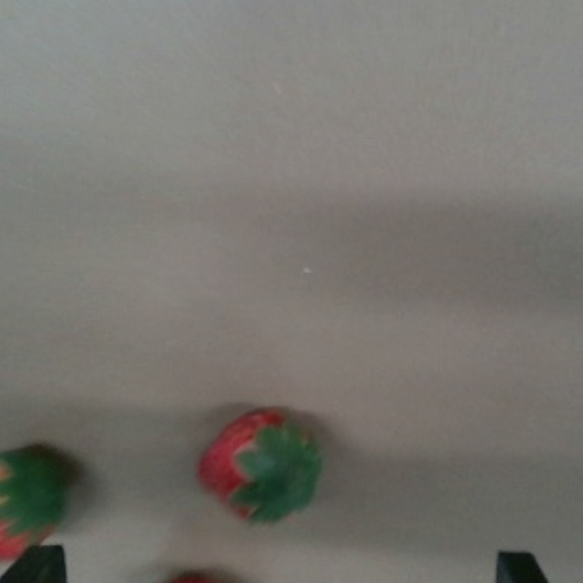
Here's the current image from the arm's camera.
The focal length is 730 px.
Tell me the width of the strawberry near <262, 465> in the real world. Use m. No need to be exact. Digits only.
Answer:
0.03
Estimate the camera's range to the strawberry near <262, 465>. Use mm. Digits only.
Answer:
202
